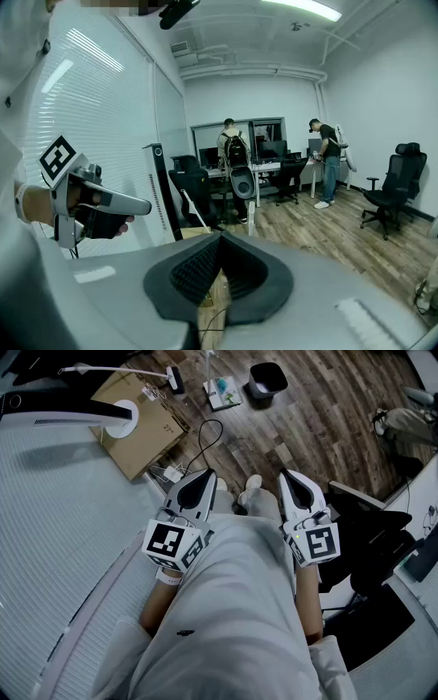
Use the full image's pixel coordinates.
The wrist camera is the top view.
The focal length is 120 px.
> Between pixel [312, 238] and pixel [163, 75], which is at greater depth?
pixel [163, 75]
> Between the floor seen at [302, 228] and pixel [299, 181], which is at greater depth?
pixel [299, 181]
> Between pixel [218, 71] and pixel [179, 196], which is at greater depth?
pixel [218, 71]
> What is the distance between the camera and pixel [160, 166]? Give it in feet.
2.3 ft
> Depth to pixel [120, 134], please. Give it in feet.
2.4 ft
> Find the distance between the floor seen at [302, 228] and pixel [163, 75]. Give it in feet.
9.8 ft
